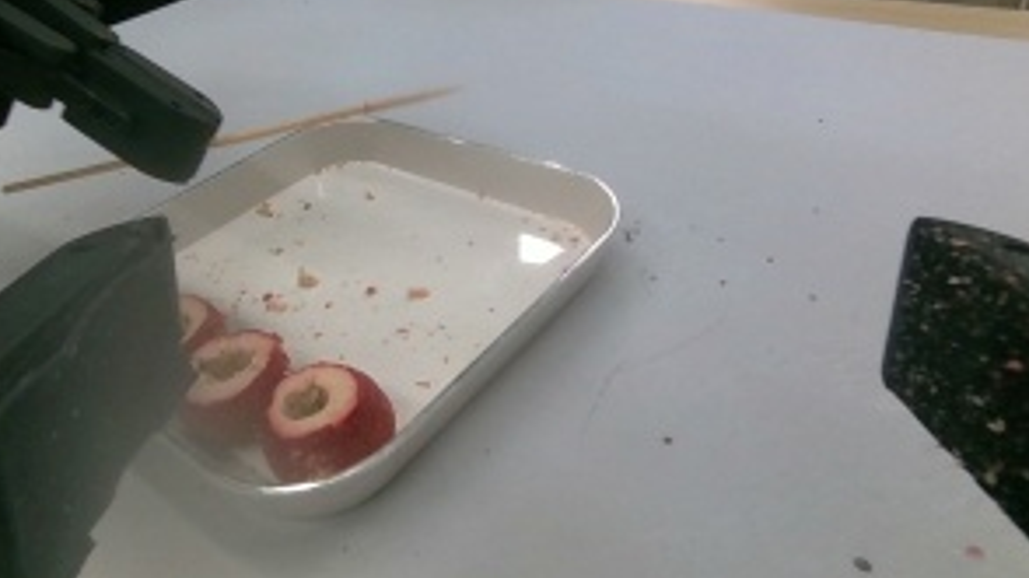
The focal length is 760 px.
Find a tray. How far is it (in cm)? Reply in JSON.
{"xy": [393, 243], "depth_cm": 26.3}
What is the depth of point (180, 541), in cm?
17.5
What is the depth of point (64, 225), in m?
0.312
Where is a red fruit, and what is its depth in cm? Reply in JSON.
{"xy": [330, 415], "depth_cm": 17.2}
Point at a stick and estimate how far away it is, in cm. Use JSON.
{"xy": [33, 183], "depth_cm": 34.9}
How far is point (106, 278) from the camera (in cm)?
7.3
